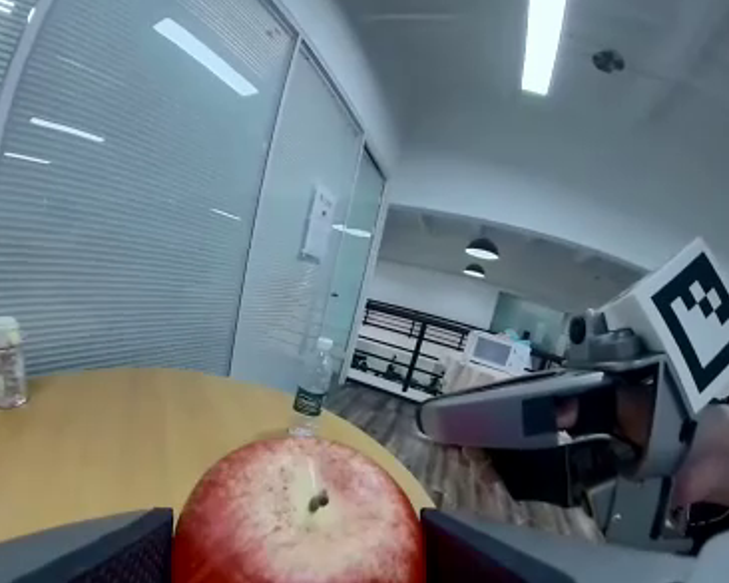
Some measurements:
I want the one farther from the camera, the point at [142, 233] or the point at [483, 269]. The point at [483, 269].
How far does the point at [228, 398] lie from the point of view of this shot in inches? Approx. 26 inches.
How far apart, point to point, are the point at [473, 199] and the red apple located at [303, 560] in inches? Approx. 144 inches.
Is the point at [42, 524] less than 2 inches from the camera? No.
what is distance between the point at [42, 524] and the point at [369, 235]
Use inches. Approx. 130 inches.
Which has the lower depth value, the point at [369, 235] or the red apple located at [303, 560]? The red apple located at [303, 560].
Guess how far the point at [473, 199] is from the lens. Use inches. Approx. 131 inches.
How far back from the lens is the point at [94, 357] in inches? Approx. 27 inches.
